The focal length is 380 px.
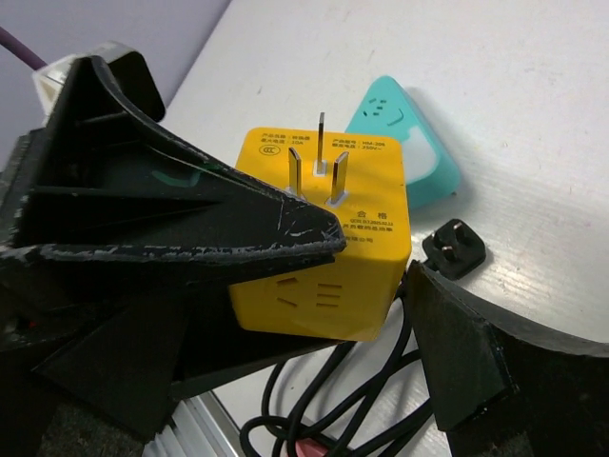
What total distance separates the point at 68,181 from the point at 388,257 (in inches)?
3.71

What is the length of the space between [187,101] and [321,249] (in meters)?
0.589

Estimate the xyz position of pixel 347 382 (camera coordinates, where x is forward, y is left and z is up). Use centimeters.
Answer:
(29.1, -2.8, -12.2)

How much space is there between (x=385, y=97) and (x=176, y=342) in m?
0.267

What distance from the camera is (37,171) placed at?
3.73 inches

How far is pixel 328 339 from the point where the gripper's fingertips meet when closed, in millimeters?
30

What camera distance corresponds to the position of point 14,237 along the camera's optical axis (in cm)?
8.1

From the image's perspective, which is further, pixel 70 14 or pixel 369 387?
pixel 70 14

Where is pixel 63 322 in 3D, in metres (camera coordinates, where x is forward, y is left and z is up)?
(0.088, 0.059, -0.023)

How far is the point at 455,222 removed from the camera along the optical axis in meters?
0.264

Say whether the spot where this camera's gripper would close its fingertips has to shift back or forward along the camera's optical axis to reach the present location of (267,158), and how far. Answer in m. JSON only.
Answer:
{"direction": "back", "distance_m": 0.019}

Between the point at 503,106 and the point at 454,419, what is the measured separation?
270 mm

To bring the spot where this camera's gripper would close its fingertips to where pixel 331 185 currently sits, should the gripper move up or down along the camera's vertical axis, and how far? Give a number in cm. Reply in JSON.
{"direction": "up", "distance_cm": 3.2}

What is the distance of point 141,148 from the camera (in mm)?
123

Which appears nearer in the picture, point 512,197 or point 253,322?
point 253,322

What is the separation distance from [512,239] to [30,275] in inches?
10.56

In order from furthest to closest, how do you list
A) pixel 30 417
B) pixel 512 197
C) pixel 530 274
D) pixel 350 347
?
pixel 350 347, pixel 512 197, pixel 530 274, pixel 30 417

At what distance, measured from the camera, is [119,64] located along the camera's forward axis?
7.21 inches

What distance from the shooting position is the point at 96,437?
0.085 m

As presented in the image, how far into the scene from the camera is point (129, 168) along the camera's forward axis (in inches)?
4.61

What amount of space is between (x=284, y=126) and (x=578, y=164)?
29.8cm

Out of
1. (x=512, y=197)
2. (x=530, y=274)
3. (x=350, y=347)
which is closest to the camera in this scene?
(x=530, y=274)

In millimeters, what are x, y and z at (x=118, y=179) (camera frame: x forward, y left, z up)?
(114, 59, 14)

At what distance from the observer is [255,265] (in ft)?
0.320

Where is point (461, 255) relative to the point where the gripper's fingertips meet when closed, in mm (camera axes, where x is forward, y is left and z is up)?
(105, -108, -2)

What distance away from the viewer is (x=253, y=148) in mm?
134

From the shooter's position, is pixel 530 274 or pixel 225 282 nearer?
pixel 225 282
